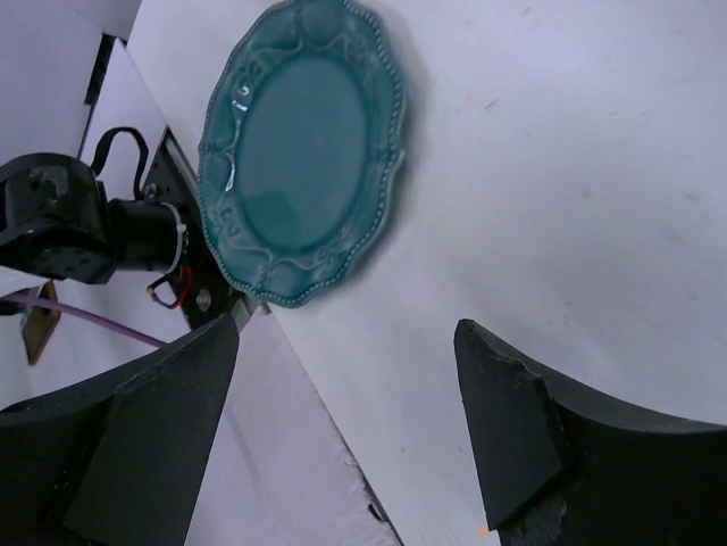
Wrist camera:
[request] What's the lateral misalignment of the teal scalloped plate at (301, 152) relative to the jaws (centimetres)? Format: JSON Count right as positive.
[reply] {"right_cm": -3.8}
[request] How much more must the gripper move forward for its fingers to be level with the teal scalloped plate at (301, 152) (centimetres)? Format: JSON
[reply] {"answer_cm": 17.9}
